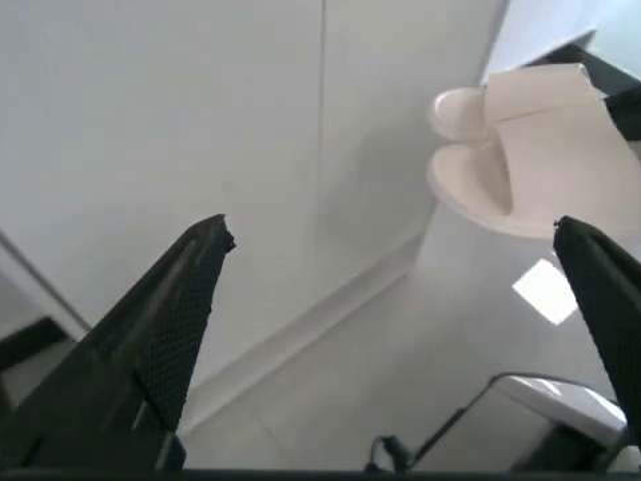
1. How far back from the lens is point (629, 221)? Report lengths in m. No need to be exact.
0.26 m
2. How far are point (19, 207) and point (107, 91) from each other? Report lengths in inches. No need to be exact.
3 in
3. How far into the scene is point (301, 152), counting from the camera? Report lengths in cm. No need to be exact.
37 cm
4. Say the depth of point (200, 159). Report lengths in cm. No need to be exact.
30 cm
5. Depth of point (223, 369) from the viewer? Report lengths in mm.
528 mm
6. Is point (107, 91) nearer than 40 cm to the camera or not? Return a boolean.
True
